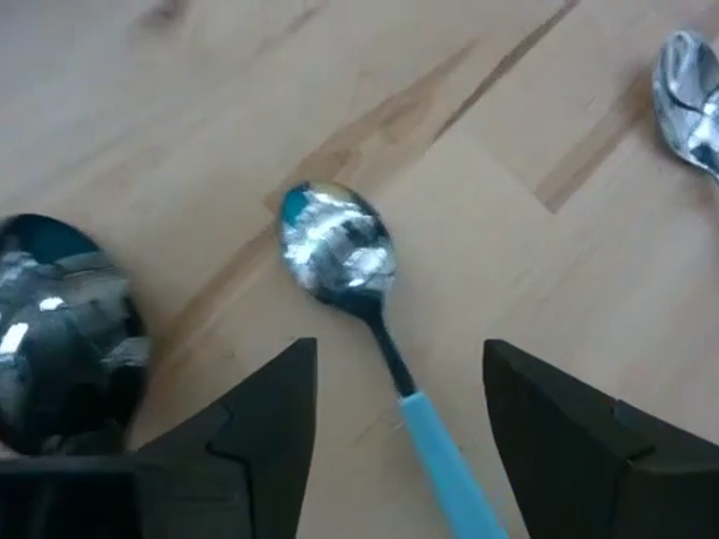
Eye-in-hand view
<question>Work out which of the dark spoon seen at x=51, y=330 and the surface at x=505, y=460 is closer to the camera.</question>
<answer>The surface at x=505, y=460.</answer>
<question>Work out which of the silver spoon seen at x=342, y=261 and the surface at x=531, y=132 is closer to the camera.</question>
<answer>The silver spoon seen at x=342, y=261.</answer>
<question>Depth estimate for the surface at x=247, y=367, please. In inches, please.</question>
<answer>5.3 in.</answer>
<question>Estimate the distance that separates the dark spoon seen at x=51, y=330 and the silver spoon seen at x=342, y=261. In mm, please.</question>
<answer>75 mm.</answer>
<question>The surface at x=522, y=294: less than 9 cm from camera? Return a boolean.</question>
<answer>False</answer>
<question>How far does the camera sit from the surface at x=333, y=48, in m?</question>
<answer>0.150 m.</answer>
